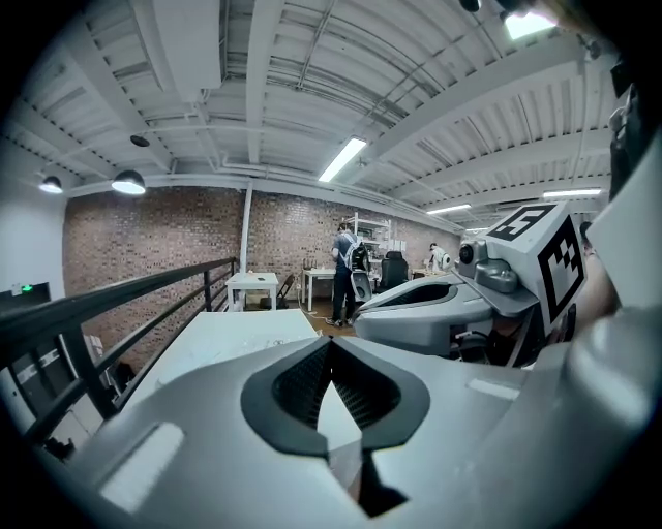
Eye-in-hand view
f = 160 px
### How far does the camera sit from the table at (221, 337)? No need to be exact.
Around 0.5m

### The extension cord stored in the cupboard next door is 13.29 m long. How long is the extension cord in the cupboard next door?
The extension cord is 13.29 m long.

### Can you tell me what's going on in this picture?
A fisheye view from a robot's gripper shows a workshop-like room with white tables, a brick wall, a white beamed ceiling, a second gripper with a marker-covered box, and people in the background.

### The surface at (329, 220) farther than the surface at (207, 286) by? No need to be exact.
Around 2.1m

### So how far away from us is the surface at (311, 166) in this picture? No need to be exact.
Around 2.9m

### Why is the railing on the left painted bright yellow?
It isn't yellow; the railing is black.

